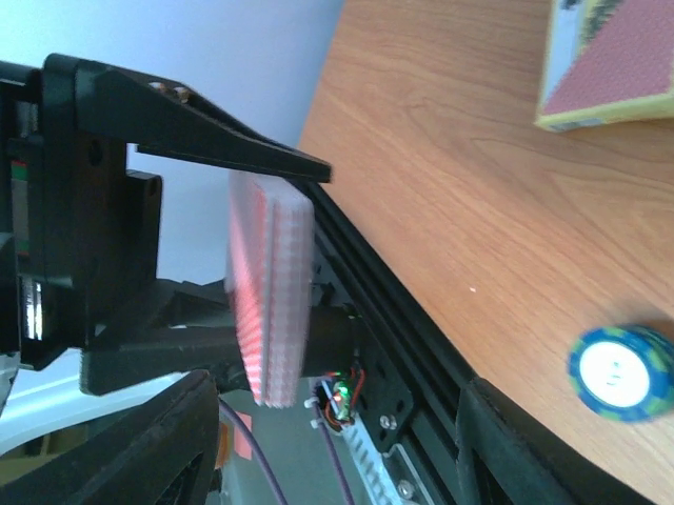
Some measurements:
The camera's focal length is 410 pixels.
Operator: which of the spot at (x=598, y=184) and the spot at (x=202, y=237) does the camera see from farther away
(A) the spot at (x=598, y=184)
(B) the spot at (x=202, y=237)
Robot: (B)
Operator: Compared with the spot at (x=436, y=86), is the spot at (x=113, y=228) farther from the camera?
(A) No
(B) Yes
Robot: (A)
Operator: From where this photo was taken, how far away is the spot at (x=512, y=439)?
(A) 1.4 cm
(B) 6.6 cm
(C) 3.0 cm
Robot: (B)
